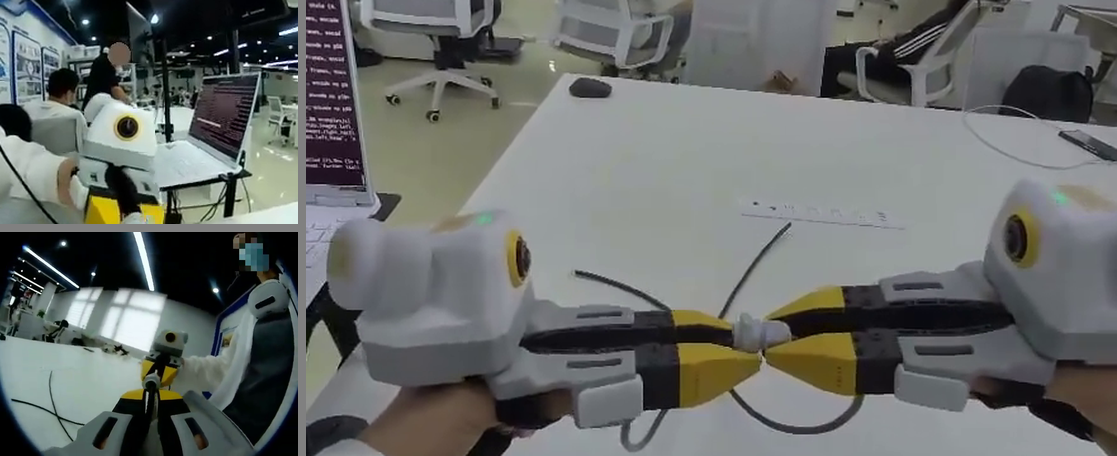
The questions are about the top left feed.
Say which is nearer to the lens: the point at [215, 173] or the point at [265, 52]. The point at [215, 173].
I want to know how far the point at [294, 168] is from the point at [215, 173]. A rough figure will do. 293cm.
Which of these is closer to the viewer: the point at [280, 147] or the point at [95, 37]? The point at [280, 147].
